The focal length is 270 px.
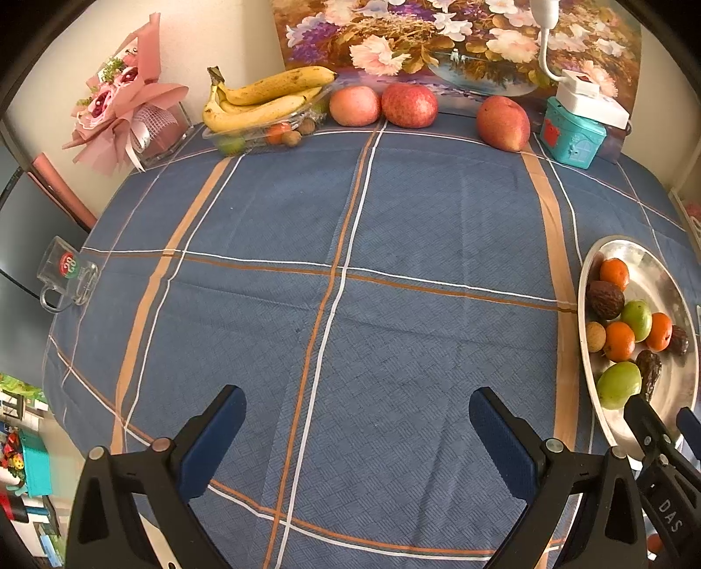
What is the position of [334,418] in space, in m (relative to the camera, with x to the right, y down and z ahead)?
(-0.014, 0.080, 0.182)

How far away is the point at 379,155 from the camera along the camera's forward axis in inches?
11.07

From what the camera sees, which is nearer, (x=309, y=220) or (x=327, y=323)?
(x=327, y=323)

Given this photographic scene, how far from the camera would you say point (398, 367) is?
19.0 centimetres

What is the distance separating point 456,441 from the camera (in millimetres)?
163

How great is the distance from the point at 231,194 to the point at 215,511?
348 millimetres

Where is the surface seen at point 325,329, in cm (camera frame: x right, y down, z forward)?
(-2.3, 1.7, 20.9)

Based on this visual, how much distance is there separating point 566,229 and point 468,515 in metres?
0.281

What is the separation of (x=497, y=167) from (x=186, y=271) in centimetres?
37.6

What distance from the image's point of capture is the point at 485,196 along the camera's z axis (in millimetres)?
237

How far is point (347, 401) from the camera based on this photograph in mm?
186

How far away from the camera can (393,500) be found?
0.152 metres

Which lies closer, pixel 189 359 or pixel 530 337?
pixel 530 337

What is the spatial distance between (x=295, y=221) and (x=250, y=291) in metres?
0.085

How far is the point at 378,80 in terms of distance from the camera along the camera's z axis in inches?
11.77

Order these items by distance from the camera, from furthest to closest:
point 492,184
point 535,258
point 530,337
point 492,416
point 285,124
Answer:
point 285,124, point 492,184, point 535,258, point 530,337, point 492,416

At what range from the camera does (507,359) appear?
7.07 inches

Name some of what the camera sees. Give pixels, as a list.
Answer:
- glass mug [66, 280]
- pink bouquet [118, 114]
- round steel plate [631, 254]
